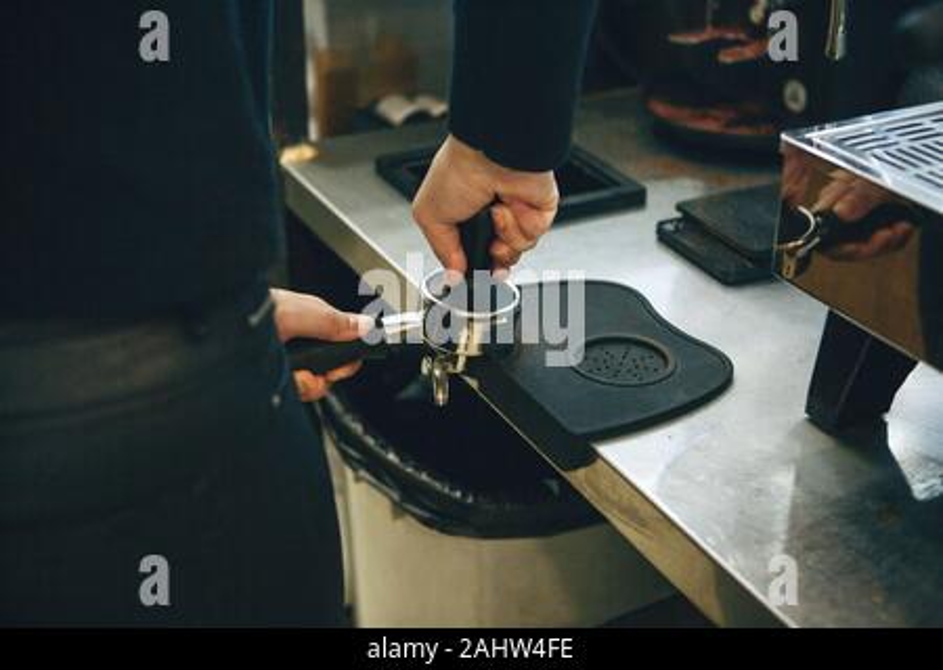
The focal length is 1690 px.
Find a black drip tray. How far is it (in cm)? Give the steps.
Position in the image: (573, 183)
Endpoints: (376, 166), (644, 193)
Size in the image = √((644 − 376)² + (193 − 166)²) = 269 px
Real size ≈ 23.0 cm
Depth = focal length × real size / size in the image = 1690 × 23.0 / 269 = 144.5 cm
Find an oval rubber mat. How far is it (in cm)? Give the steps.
Position in the image: (615, 363)
Endpoints: (497, 361), (730, 380)
Size in the image = √((730 − 497)² + (380 − 361)²) = 234 px
Real size ≈ 15.6 cm
Depth = focal length × real size / size in the image = 1690 × 15.6 / 234 = 112.7 cm
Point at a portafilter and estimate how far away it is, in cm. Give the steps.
Position in the image: (436, 319)
Endpoints: (294, 367), (512, 283)
Size in the image = √((512 − 294)² + (367 − 283)²) = 234 px
Real size ≈ 15.3 cm
Depth = focal length × real size / size in the image = 1690 × 15.3 / 234 = 110.5 cm
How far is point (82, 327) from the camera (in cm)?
86.7
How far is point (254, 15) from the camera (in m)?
0.93
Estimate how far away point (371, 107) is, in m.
1.64
